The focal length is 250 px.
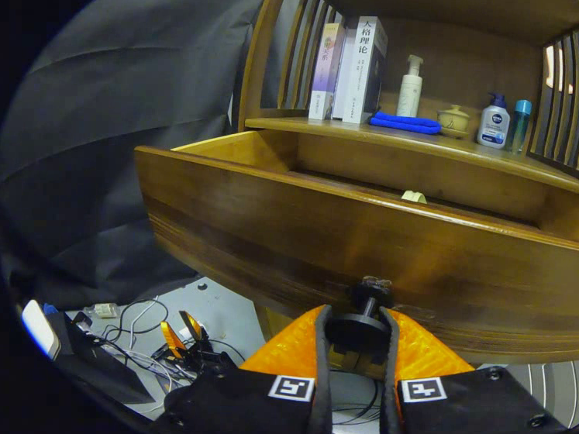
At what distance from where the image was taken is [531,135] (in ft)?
1.172

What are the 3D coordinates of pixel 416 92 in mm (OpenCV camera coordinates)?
(251, -310, 431)

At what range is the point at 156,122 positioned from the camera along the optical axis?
74.5 centimetres

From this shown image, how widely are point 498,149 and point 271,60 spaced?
0.807 m

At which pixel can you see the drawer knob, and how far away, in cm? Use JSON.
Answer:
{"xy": [368, 296], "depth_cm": 14.3}

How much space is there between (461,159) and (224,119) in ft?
2.964

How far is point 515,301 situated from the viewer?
99 millimetres

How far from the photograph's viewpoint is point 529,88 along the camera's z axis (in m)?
0.314

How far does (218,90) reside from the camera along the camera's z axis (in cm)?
85.2

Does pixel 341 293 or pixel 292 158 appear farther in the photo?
pixel 292 158

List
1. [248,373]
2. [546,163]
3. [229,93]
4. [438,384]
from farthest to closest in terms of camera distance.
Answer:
[229,93]
[546,163]
[248,373]
[438,384]

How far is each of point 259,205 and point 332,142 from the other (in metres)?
0.335

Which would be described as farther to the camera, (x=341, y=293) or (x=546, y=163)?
(x=546, y=163)

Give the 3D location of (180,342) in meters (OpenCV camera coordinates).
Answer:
(-0.353, 0.406, 0.610)

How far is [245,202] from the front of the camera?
170 mm

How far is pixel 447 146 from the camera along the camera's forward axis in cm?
26.3

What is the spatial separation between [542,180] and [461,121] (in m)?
0.286

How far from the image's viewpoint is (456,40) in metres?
0.370
